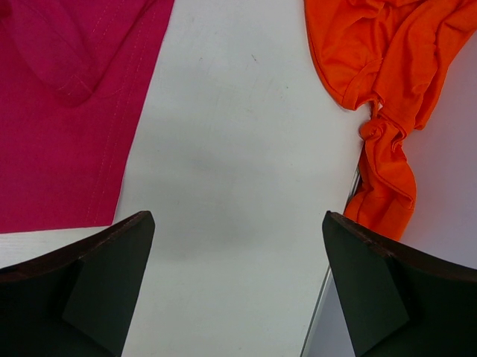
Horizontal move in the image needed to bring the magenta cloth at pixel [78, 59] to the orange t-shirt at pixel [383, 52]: right.
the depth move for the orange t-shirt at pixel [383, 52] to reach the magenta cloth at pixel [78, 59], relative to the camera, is closer
